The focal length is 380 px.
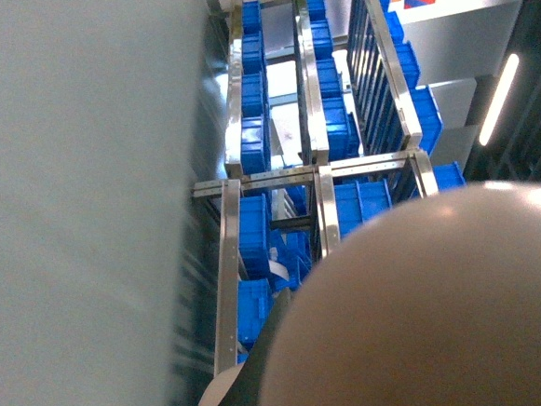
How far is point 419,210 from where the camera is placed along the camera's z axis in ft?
0.226

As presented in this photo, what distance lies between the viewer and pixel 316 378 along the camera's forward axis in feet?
0.203

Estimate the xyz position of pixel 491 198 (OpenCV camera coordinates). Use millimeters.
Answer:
(39, -1, 65)

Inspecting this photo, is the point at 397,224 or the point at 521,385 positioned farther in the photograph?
the point at 397,224

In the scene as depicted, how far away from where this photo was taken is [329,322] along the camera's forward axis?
0.064 metres

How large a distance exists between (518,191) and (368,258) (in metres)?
0.031

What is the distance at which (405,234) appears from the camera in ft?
0.215

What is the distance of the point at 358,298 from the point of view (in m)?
0.063

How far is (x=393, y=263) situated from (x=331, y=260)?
0.016 meters

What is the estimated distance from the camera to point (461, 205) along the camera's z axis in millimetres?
66

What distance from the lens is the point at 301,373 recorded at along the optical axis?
0.211 feet

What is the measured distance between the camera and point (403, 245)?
0.064m

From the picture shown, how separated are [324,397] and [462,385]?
2.1cm

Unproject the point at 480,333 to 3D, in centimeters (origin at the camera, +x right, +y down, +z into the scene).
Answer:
(3.0, 1.9, 5.2)

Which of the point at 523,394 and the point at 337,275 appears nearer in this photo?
the point at 523,394

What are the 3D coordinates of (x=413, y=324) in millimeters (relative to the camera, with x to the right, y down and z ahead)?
(22, 19, 56)

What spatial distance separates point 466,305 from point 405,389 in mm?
15

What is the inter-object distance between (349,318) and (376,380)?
11 millimetres

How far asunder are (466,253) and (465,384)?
2.0 centimetres

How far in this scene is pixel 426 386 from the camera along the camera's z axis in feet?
0.169
